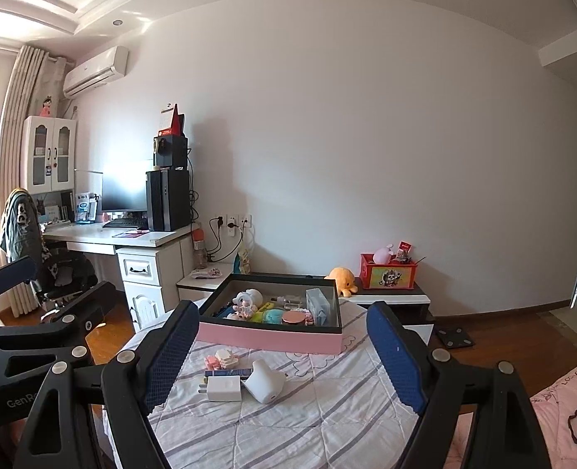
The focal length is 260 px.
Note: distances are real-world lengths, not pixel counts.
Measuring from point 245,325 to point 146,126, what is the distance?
1.878 metres

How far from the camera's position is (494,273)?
1.551 m

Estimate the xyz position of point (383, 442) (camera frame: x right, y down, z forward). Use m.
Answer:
(0.122, 0.260, 0.227)

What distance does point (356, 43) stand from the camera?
1394 mm

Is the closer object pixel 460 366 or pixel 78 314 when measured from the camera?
pixel 460 366

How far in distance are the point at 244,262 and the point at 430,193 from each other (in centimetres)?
131.2

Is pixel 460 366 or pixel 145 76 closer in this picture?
pixel 460 366

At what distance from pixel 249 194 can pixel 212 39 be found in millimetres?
1286

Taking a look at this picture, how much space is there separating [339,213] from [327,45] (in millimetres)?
1201

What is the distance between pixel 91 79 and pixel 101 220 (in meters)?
1.345

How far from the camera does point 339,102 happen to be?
4.915 ft

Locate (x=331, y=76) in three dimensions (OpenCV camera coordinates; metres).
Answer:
(0.295, -1.056, 1.469)

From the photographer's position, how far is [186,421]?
25.5cm

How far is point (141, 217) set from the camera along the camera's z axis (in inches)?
65.60

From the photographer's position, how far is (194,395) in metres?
0.308

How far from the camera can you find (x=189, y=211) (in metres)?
1.635

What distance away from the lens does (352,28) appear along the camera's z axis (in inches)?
53.93

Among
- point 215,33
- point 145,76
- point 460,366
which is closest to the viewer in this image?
point 460,366

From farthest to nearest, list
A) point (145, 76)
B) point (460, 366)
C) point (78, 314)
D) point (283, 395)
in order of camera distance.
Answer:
point (145, 76) → point (283, 395) → point (78, 314) → point (460, 366)

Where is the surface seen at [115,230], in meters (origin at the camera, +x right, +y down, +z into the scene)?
(-1.197, -0.034, 1.485)

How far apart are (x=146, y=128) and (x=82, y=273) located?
1227 millimetres

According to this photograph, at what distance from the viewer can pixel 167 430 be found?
0.231 meters
